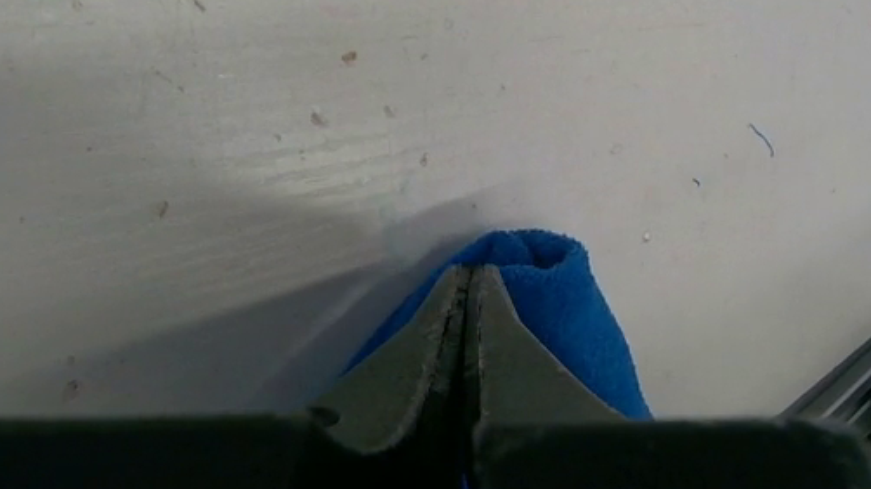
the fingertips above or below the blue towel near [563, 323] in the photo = above
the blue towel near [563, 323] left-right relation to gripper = right
